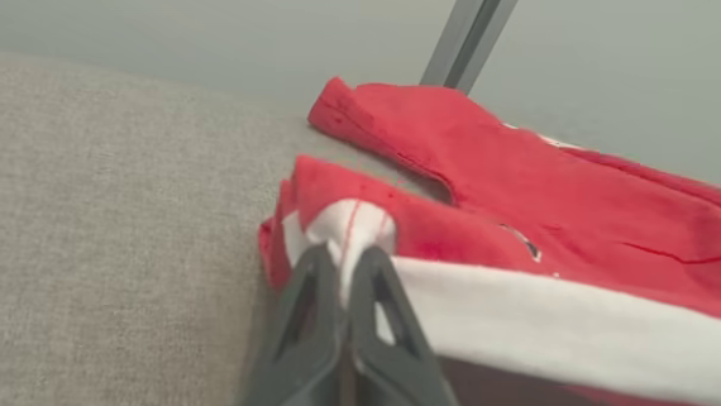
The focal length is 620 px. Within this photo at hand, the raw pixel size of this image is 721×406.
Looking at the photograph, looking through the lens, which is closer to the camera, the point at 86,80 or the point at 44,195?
the point at 44,195

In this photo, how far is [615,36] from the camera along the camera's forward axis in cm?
68.1

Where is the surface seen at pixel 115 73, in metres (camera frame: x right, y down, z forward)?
(-0.122, -0.065, 0.312)

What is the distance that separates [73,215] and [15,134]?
0.06 m

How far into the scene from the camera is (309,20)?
23.37 inches

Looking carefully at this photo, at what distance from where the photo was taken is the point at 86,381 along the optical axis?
15.7 centimetres

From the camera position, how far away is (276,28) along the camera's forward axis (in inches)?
23.31

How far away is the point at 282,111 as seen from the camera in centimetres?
33.9

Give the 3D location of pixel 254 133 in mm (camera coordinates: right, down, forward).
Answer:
(-50, -34, 300)

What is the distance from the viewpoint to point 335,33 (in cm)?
60.8

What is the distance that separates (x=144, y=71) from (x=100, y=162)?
38.6cm

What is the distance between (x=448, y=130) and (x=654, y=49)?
482 mm

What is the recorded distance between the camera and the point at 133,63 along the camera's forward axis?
1.910 ft

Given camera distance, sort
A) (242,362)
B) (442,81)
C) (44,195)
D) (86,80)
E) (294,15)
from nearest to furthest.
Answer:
(242,362)
(44,195)
(86,80)
(294,15)
(442,81)

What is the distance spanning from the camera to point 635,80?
723 mm

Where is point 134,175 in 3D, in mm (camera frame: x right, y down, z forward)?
(-85, -11, 234)

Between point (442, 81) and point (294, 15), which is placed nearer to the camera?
point (294, 15)

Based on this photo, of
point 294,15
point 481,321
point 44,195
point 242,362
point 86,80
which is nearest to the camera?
point 481,321

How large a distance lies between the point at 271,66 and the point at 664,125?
49.6cm

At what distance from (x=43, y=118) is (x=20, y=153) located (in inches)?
1.24

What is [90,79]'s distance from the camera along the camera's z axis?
298 mm

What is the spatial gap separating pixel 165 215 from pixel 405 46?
459 mm
